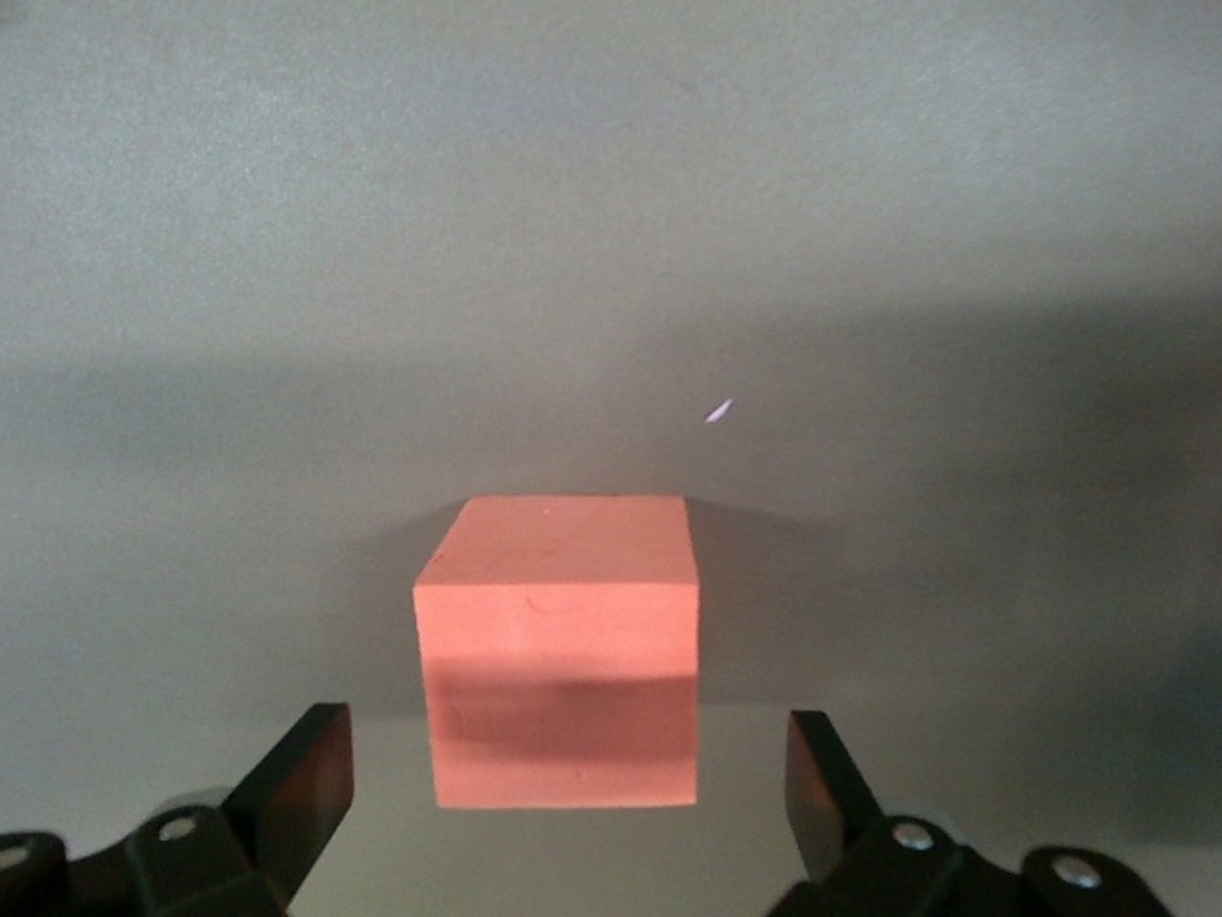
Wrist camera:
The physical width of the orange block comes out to 6 centimeters.
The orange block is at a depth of 16 centimeters.
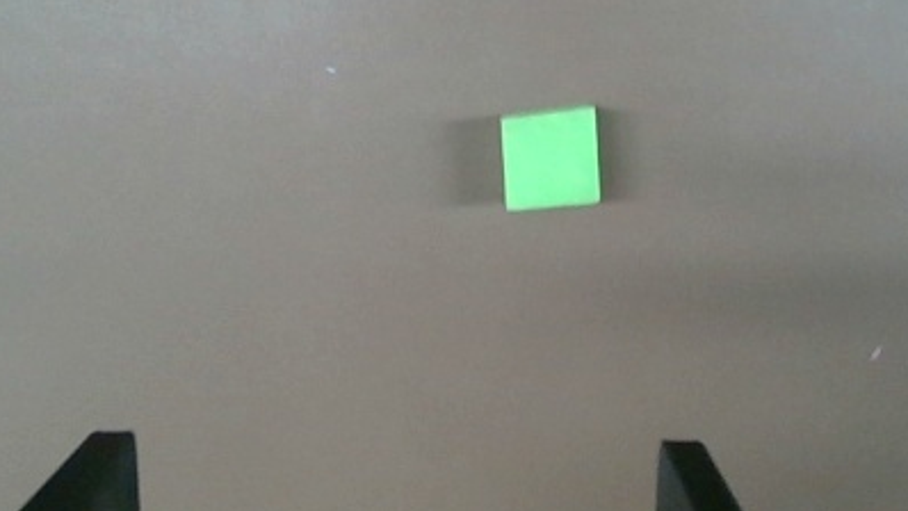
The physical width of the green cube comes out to 6 centimeters.
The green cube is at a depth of 56 centimeters.
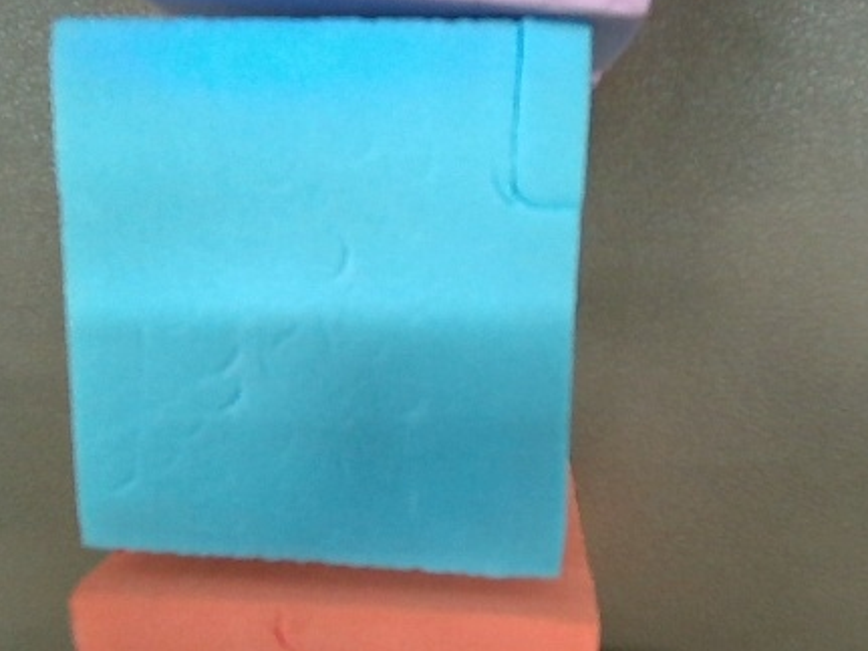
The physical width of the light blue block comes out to 6 centimeters.
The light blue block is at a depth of 9 centimeters.
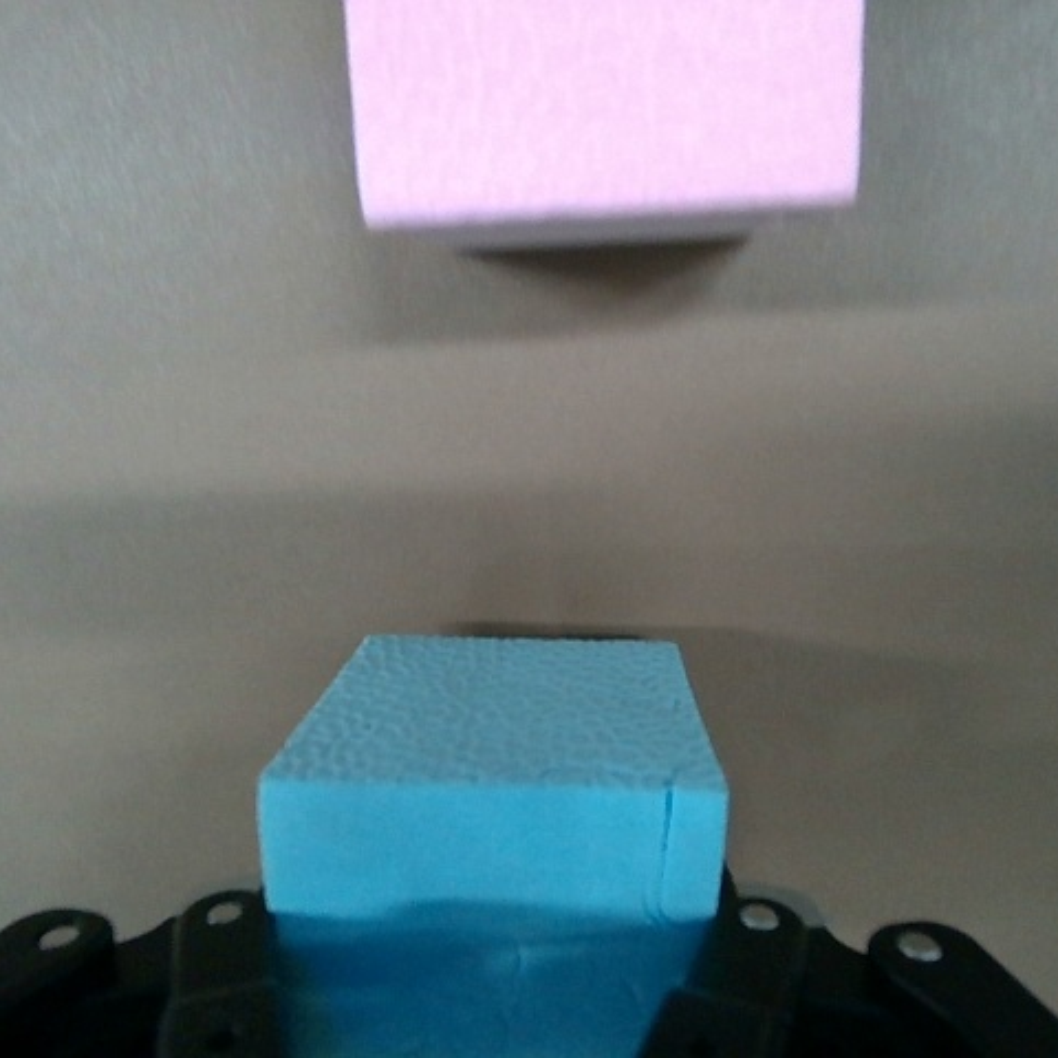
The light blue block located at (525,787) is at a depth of 11 centimeters.
